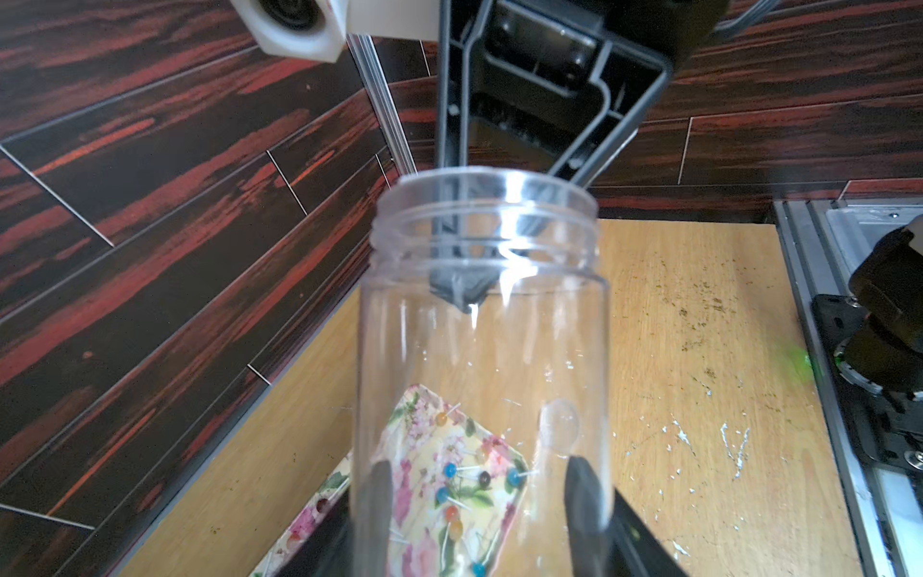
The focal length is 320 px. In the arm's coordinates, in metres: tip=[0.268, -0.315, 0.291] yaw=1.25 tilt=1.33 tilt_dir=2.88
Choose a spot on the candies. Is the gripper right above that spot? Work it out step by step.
Candies: at (450, 469)
Going straight down, the gripper lands at: (473, 475)
Offset right in the picture ≈ 0.005 m, ignoring height (the point only appears left of the landing spot because of the viewpoint)
Offset up in the picture ≈ -0.014 m
Picture right, in the arm's axes = (cos(yaw), sin(yaw)) = (cos(1.25), sin(1.25)) = (0.315, 0.949)
Picture up, in the arm's axes = (-sin(yaw), cos(yaw)) = (-0.949, 0.315)
Move = offset right * picture right + offset up * picture up = 0.005 * (0.315, 0.949) + (-0.014) * (-0.949, 0.315) = (0.015, 0.000) m
Target = tip + move = (0.268, -0.315) + (0.015, 0.000) = (0.283, -0.315) m
Distance to move = sqrt(0.015^2 + 0.000^2) = 0.015 m
Lined up (within 0.02 m)? 0.015 < 0.02, so yes
